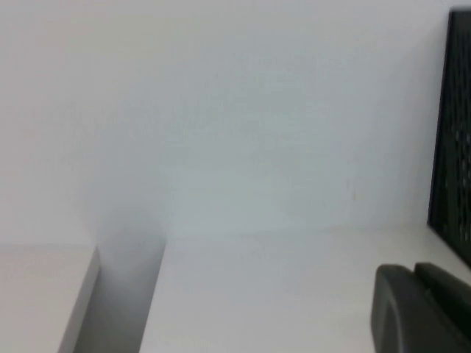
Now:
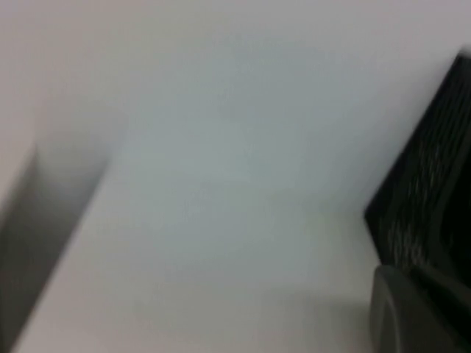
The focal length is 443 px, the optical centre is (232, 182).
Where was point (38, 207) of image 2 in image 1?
[103, 271]
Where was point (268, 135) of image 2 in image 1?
[297, 132]
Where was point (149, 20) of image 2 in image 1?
[158, 57]
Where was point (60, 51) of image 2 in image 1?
[89, 111]
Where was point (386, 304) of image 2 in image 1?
on the gripper
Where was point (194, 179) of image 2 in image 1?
[240, 199]
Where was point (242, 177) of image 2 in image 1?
[285, 183]
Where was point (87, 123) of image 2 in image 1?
[128, 171]
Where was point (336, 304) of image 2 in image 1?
hidden
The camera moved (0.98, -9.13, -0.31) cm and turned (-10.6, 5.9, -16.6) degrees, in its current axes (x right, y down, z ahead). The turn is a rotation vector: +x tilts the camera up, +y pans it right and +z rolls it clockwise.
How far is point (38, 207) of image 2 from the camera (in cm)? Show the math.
Same point in image 1: (103, 271)
Lens distortion: small
Without the rotation = (103, 271) rotated by (10.6, -5.9, 16.6) degrees = (45, 143)
Shift in y = 143 - 207 = -64 px
Pixels from centre = 143 - 182 = -39 px
Depth = (focal length · move down - pixels from centre · move ahead) / shift = (443 · (-9.13) - (-39) · (-0.31)) / (-64) = (-4044.59 - 12.09) / (-64) = -4056.68 / (-64) = 63.4 cm
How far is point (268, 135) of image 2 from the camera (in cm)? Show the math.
Same point in image 1: (297, 132)
Lens distortion: small
Without the rotation = (297, 132) rotated by (10.6, -5.9, 16.6) degrees = (277, 63)
Shift in y = 63 - 135 = -72 px
Pixels from centre = 63 - 182 = -119 px
Depth = (focal length · move down - pixels from centre · move ahead) / shift = (443 · (-9.13) - (-119) · (-0.31)) / (-72) = (-4044.59 - 36.89) / (-72) = -4081.48 / (-72) = 56.7 cm
